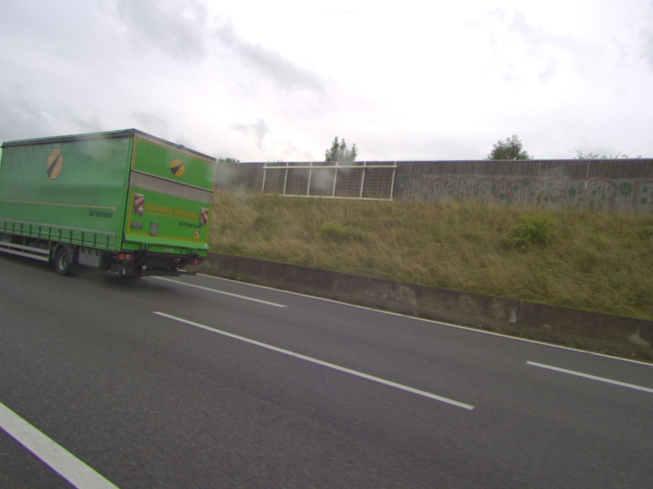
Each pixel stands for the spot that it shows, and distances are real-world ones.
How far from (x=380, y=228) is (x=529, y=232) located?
269 inches

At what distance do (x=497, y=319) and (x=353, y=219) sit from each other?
1108cm

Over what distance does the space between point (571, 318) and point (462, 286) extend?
4662mm

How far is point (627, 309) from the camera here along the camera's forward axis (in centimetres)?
1252

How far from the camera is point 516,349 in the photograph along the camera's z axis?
8742mm

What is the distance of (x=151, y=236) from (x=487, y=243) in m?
13.3

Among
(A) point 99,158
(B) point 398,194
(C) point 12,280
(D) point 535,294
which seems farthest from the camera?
(B) point 398,194

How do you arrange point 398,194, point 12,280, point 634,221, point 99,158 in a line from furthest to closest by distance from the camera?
point 398,194 → point 634,221 → point 99,158 → point 12,280

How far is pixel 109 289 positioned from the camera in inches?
386

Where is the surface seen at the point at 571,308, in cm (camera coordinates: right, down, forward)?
(672, 169, 1074)

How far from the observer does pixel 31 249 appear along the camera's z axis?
1229 centimetres

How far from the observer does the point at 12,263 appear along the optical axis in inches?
497

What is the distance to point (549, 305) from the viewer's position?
44.0ft

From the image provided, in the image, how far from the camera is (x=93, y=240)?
10.4 meters

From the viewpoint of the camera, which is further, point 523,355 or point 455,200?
point 455,200

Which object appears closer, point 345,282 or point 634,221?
point 345,282

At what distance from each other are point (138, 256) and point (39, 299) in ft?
6.82

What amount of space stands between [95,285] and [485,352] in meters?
9.35

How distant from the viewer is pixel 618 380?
688 cm

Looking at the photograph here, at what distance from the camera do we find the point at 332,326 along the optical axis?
876 centimetres

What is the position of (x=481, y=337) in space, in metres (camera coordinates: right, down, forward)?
(3.96, 2.27, 10.04)

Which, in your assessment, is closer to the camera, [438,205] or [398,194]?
[438,205]

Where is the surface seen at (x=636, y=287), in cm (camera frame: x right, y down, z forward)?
(1026, 136, 1290)
